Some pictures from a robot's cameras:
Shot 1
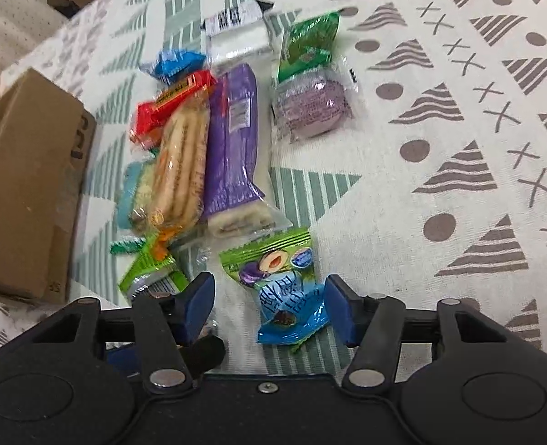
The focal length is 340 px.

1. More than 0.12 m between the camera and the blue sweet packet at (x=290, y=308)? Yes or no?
Yes
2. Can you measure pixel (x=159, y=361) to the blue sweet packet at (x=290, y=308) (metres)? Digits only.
0.101
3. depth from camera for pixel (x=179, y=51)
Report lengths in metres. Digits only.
0.254
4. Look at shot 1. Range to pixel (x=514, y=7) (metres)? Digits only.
0.164
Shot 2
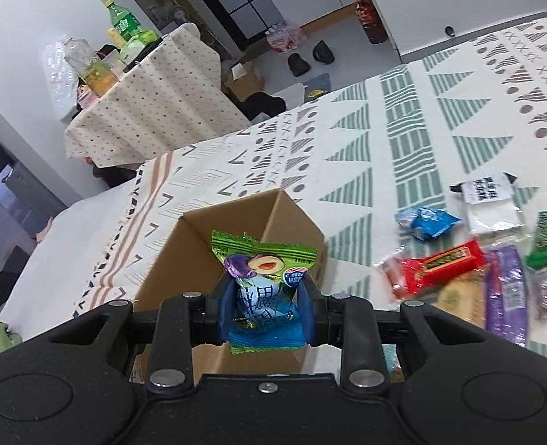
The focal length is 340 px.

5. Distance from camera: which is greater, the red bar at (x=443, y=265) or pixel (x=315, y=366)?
pixel (x=315, y=366)
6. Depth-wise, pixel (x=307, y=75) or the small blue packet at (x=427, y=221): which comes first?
small blue packet at (x=427, y=221)
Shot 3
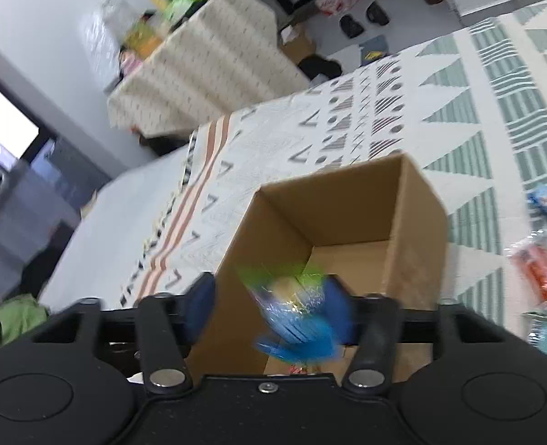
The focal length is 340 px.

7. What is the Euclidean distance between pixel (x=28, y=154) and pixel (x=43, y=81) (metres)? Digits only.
1.356
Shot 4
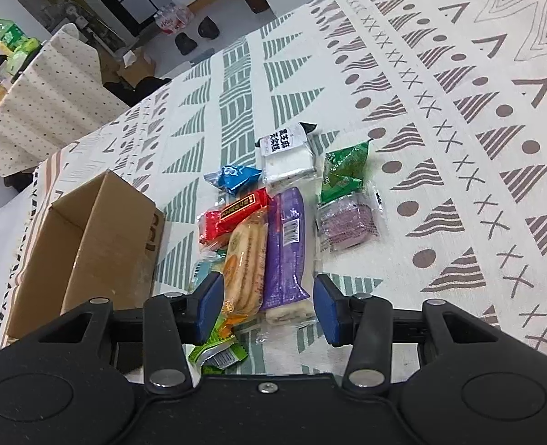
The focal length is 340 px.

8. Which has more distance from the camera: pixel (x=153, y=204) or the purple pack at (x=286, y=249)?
pixel (x=153, y=204)
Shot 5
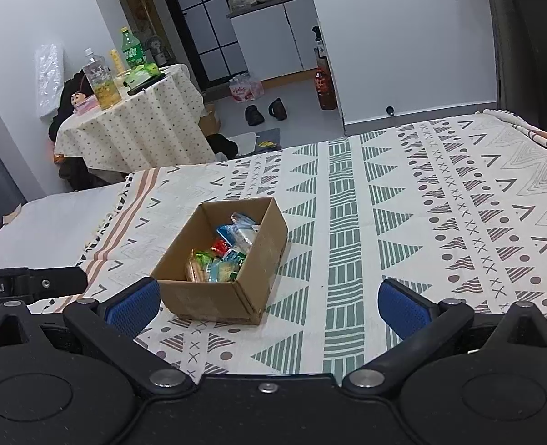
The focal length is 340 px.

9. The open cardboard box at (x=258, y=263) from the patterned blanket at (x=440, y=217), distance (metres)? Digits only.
0.322
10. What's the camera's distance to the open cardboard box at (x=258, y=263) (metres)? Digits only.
0.485
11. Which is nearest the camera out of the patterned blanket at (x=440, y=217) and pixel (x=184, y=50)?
patterned blanket at (x=440, y=217)
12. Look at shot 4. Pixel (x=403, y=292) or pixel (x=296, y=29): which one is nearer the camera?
pixel (x=403, y=292)
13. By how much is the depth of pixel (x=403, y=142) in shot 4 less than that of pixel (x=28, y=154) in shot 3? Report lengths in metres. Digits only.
1.976
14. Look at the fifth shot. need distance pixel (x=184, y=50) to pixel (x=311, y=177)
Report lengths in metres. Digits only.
3.179
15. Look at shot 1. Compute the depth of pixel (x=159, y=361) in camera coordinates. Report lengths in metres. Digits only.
0.063
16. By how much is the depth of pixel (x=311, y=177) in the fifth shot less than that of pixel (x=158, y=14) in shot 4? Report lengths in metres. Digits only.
1.393
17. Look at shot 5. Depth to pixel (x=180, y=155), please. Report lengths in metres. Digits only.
1.169
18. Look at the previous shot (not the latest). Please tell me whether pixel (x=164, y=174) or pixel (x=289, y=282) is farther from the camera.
pixel (x=164, y=174)
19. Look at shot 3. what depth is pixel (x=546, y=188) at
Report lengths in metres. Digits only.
0.202
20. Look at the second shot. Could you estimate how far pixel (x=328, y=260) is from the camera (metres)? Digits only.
0.359
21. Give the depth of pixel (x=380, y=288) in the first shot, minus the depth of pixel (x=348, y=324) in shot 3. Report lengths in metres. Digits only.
0.067
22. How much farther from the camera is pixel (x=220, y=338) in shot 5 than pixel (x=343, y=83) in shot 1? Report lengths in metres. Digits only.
0.286
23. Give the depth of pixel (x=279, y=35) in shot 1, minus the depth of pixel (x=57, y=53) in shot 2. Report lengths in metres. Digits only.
-1.199
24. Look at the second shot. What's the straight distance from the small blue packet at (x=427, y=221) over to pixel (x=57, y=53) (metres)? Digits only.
2.012
